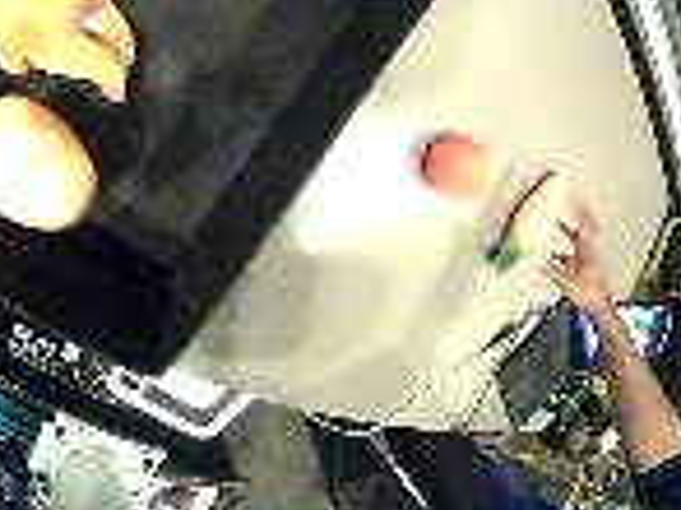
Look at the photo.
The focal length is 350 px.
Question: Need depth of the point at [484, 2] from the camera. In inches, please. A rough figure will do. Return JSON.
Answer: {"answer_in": 14}

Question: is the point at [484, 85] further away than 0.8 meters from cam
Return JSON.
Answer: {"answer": false}

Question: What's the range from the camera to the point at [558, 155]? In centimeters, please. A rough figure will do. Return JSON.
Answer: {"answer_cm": 56}

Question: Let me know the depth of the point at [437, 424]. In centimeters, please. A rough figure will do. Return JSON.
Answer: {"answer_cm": 72}

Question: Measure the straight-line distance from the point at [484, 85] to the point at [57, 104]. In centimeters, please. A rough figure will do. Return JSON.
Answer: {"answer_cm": 52}

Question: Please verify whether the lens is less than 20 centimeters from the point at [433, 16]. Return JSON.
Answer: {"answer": false}

